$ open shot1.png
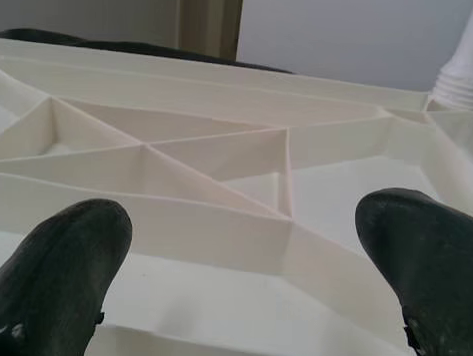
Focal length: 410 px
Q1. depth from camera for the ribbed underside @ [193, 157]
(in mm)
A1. 239 mm.

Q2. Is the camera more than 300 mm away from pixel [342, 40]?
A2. Yes.

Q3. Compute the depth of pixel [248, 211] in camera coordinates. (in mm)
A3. 189 mm.

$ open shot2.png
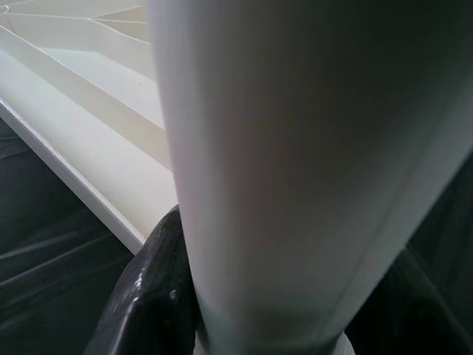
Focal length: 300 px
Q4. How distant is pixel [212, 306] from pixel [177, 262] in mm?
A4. 11 mm.

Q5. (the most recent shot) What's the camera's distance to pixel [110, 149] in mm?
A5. 165 mm.

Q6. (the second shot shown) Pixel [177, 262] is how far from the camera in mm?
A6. 61 mm.

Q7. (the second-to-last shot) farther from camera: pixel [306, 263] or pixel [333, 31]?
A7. Pixel [333, 31].

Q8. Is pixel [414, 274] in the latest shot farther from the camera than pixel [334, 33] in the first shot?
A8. No.

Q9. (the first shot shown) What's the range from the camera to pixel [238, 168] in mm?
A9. 252 mm.

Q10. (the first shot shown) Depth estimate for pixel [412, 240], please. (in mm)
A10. 83 mm.

